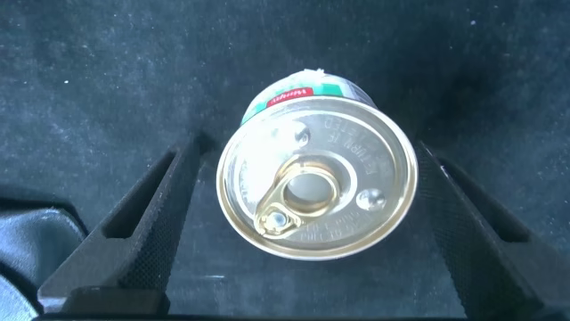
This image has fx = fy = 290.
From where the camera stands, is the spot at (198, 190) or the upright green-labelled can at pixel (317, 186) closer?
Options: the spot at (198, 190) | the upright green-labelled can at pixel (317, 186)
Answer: the upright green-labelled can at pixel (317, 186)
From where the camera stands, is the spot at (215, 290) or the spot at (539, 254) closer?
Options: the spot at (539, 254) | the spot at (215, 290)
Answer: the spot at (539, 254)
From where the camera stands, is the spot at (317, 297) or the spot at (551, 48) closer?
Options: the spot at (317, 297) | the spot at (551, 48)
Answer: the spot at (551, 48)
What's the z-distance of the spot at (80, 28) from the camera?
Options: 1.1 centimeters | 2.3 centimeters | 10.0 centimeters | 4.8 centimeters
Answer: 10.0 centimeters
